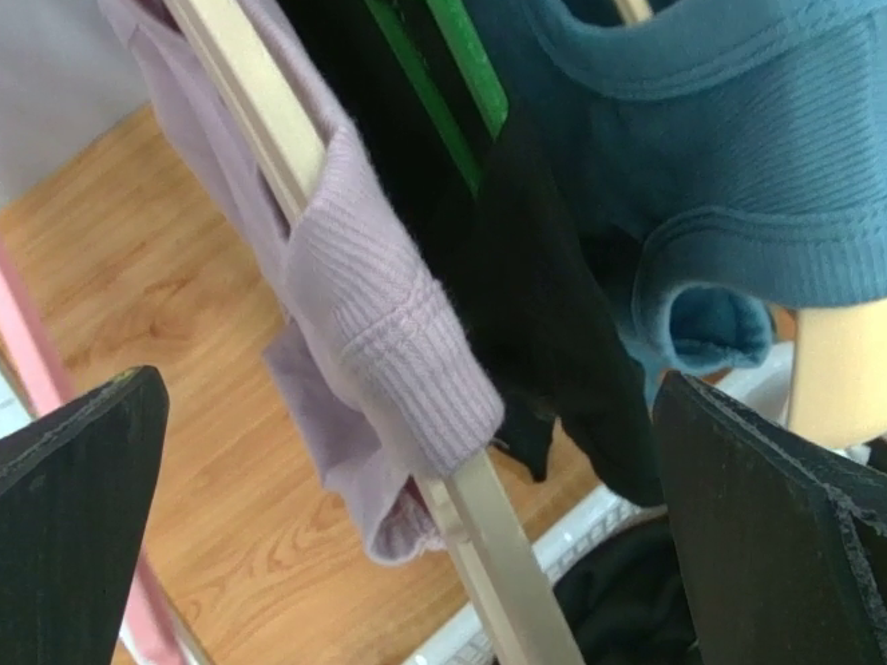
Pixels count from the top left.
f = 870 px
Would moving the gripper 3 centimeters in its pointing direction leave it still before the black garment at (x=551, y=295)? yep
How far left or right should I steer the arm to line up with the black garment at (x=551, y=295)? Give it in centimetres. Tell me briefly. 3.2 centimeters right.
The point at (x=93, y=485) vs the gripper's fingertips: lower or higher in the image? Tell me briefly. The point at (x=93, y=485) is lower in the image.
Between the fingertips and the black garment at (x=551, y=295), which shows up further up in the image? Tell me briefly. The black garment at (x=551, y=295) is further up in the image.
